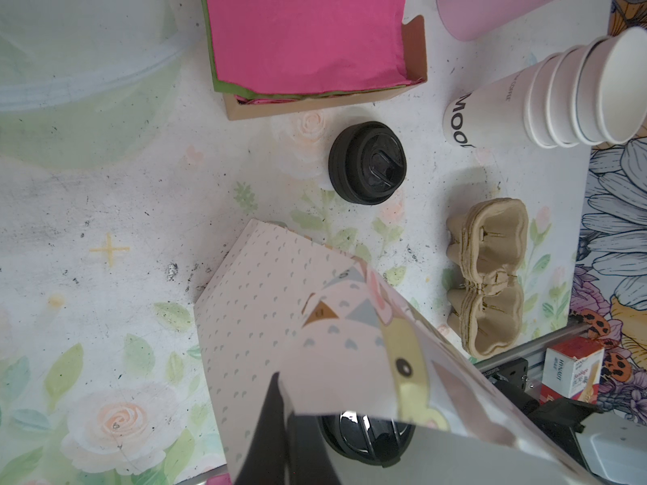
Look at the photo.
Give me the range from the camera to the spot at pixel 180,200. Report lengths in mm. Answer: 258 millimeters
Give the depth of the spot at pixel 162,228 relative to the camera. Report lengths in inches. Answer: 10.0 inches
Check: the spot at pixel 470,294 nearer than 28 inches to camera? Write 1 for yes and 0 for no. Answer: 1
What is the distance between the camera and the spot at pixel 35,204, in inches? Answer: 8.1 inches
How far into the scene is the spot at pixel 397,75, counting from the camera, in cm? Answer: 30.3 centimeters
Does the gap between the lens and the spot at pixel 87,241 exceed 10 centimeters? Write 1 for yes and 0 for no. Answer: 1
